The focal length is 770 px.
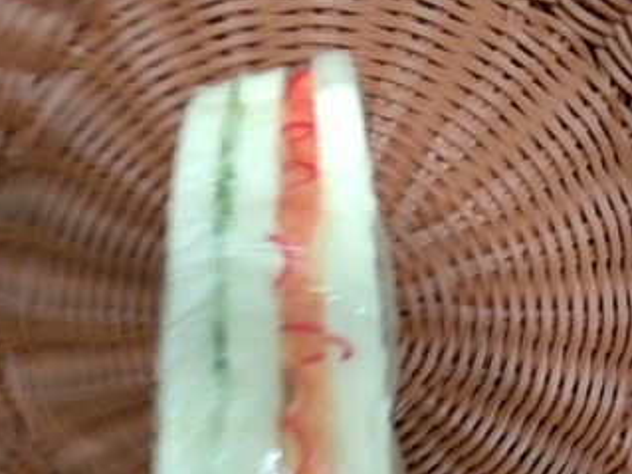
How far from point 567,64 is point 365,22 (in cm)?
5.9

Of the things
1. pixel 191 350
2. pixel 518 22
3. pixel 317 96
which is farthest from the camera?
pixel 518 22

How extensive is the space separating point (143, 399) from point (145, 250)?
1.93 inches

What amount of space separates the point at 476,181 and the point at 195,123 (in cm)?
9.1

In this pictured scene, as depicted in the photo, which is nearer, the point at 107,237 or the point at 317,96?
the point at 317,96

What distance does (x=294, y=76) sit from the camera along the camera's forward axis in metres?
0.191

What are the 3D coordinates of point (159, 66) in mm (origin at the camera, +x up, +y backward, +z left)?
(50, -232, 46)

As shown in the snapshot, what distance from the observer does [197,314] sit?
0.162m

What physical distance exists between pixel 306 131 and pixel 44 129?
0.099 meters

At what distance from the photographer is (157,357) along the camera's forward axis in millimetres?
243

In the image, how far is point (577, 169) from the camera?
23.3 cm

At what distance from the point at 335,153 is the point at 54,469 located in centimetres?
15.2

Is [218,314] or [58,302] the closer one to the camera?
[218,314]

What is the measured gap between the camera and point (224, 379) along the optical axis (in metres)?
0.155

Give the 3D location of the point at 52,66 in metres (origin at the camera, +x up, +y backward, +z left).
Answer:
(0.050, -0.230, 0.078)

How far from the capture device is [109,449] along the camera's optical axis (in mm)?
248

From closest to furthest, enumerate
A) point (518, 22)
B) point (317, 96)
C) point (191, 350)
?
1. point (191, 350)
2. point (317, 96)
3. point (518, 22)

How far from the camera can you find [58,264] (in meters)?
0.241

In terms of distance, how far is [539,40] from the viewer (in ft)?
0.747

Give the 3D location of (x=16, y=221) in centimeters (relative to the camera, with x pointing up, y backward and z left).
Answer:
(0.5, -23.9, 9.4)

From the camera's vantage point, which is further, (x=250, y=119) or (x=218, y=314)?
(x=250, y=119)

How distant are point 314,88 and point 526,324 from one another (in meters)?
0.106

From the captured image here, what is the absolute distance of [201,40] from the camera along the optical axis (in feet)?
0.757
